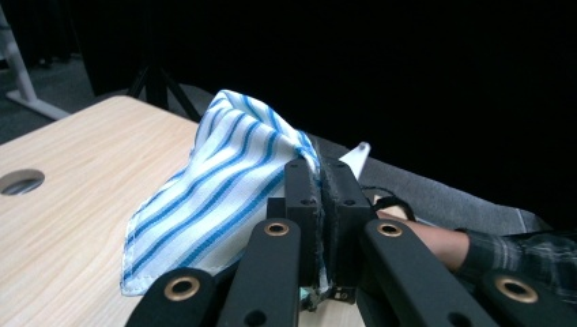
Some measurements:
From where this photo was taken, how far away is the surface at <33, 61>? (Unit: centimetres) Return JSON.
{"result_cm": 180.9}
Tell me how far into the scene the surface at <85, 200> sits, measured from the camera. (Unit: centimetres) Return JSON.
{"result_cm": 37.5}
Is distance camera to the surface at <114, 270> smaller than 50 centimetres? Return JSON.
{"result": true}
How far off is the surface at <426, 265> from whoever took this picture? (Unit: centimetres) Return JSON.
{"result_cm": 6.0}
Which has more distance from the camera: the surface at <476, 224> or the surface at <373, 303>? Return JSON.
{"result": "surface at <476, 224>"}
What's the camera depth reading for the surface at <321, 314>? (Unit: centimetres) Return JSON.
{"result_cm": 32.3}
What's the as-the-crow-flies distance from the surface at <476, 224> to the surface at <85, 200>? (Unit: centimetres) Return JSON.
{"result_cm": 167.8}
